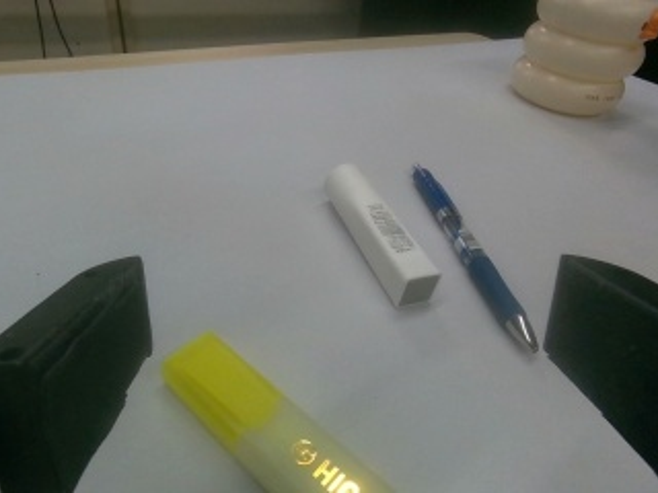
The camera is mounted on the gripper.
Query: The spot at pixel (617, 23) and the spot at pixel (589, 109): distance? (in inches)
Result: roughly 2.9 inches
Query: Which of the yellow highlighter at pixel (280, 440) and the blue pen at pixel (469, 251) is at the front, depth-wise?
Result: the yellow highlighter
Query: What is the distance between the camera and the white stick-shaped tube at pixel (383, 235)? (in inches)
Result: roughly 8.3 inches
Query: Hey, which is nearer the camera, the spot at pixel (494, 393) or the spot at pixel (268, 411)?
Result: the spot at pixel (268, 411)
Query: What's the camera's distance to the spot at pixel (114, 120)? (in inches)
Result: roughly 11.8 inches
Query: Which sits closer to the camera, the spot at pixel (70, 144) or the spot at pixel (617, 23), in this frame?
Result: the spot at pixel (70, 144)
Query: What depth does the camera see the spot at pixel (589, 109) at? (in inches)
Result: roughly 16.6 inches
Query: Between the yellow highlighter at pixel (280, 440) and the blue pen at pixel (469, 251), how far is it? (in inches)
Result: roughly 5.5 inches
